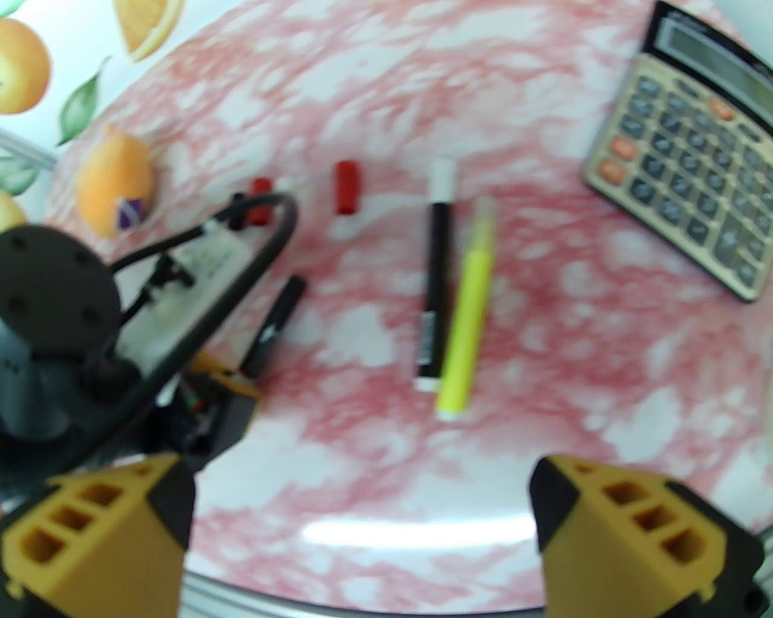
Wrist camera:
**Question:** If I wanted my jaws lined up with the black pen at x=433, y=331, how far would I slide sideways? Tell me briefly.
**Answer:** 3.8 centimeters right, more or less.

**Question:** my fingertips and the yellow pen at x=457, y=376: how far apart? Tell me briefly.
**Answer:** 13.5 centimeters away.

**Question:** What about the white cap at x=441, y=192, within 10 centimeters of the jaw tips? Answer yes or no.
**Answer:** no

**Question:** how far in front of the tool tip is the red cap at x=347, y=170, along the approach
Tell me briefly.
**Answer:** Looks like 22.7 centimeters.

**Question:** what in-plane offset gets the end effector aligned with the red cap at x=347, y=170 in the wrist cam view
Answer in a sentence.
**Answer:** You'd go 1.3 centimeters left and 3.3 centimeters up.

